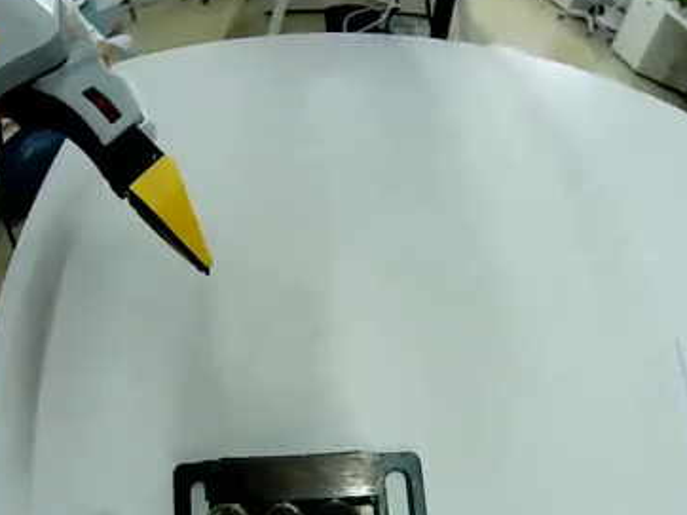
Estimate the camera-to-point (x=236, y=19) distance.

roughly 2257 millimeters

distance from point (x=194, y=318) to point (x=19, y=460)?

roughly 163 millimeters

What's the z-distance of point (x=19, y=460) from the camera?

roughly 178 millimeters

